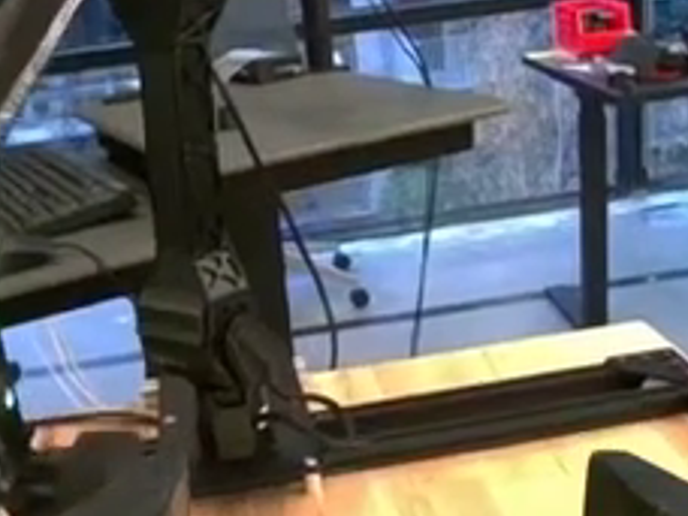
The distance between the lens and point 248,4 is 1.86 metres.
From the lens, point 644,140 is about 4.22 metres away.
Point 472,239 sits 4.10 metres from the camera.
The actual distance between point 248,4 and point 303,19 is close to 0.12 metres.
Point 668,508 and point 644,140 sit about 4.34 metres from each other.
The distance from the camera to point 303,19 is 1.81 metres.
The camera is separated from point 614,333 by 0.96 metres.
